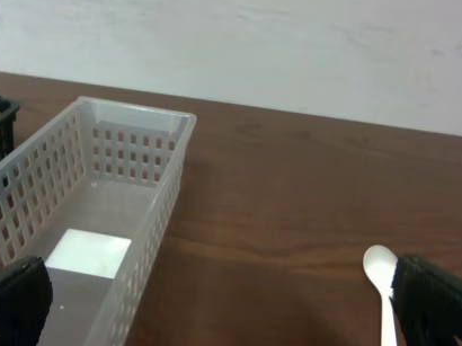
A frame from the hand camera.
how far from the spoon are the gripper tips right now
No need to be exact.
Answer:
30 cm
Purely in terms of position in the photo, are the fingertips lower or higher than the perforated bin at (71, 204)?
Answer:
lower
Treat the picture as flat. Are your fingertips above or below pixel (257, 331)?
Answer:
above
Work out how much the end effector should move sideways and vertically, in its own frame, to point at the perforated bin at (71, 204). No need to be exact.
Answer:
left by 14 cm, down by 13 cm
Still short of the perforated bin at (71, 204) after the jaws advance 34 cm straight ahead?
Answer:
no
